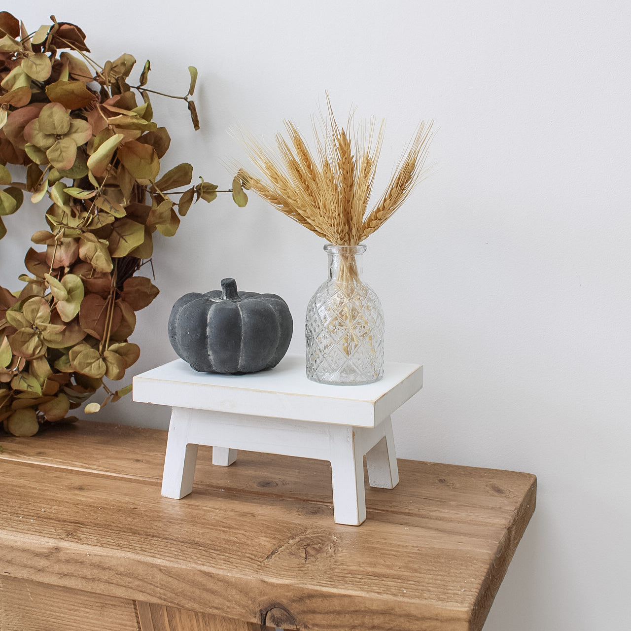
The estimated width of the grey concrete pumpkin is 4.0 inches.
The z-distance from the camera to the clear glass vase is 31.9 inches.
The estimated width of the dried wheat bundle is 5.9 inches.
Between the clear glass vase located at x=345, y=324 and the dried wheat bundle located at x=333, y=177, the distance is 4.7 inches.
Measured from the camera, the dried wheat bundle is 30.8 inches away.
